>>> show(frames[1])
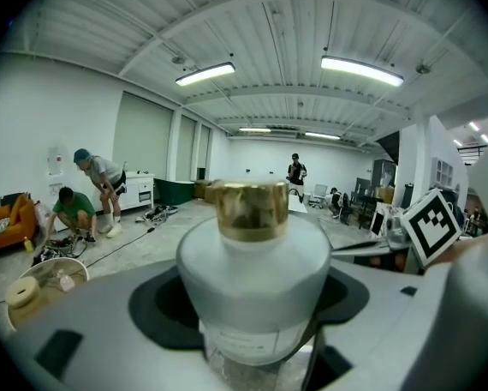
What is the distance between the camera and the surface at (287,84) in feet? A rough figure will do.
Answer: 6 feet
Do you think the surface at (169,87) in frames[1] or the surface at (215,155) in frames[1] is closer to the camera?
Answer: the surface at (169,87) in frames[1]
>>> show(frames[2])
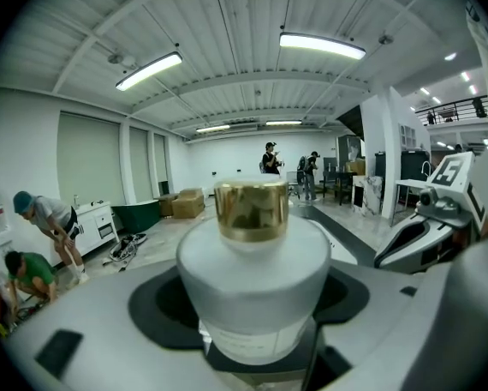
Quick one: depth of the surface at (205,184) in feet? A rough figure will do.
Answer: 17 feet
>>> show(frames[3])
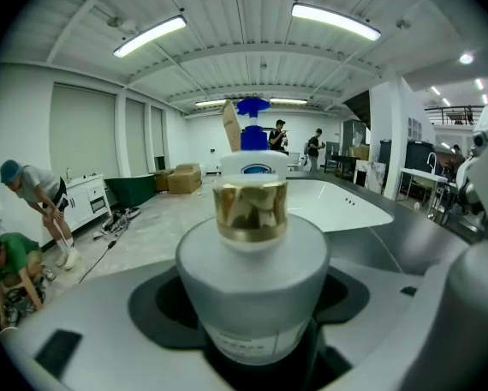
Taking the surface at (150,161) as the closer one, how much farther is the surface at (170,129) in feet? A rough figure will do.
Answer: 2 feet
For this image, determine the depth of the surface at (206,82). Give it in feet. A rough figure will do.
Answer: 9 feet
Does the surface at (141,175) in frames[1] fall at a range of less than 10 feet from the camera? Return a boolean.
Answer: true
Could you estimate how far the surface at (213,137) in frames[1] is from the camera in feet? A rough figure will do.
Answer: 15 feet
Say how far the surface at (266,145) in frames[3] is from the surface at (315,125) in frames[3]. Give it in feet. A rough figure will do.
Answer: 18 feet
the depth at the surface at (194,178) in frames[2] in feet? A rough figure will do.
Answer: 17 feet
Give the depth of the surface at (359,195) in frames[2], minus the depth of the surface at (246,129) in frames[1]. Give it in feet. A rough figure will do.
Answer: -8 feet
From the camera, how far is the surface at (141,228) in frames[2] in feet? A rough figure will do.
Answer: 7 feet
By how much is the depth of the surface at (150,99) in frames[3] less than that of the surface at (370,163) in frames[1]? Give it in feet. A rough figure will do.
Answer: 3 feet
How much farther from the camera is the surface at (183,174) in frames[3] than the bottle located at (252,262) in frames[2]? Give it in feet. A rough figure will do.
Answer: 9 feet
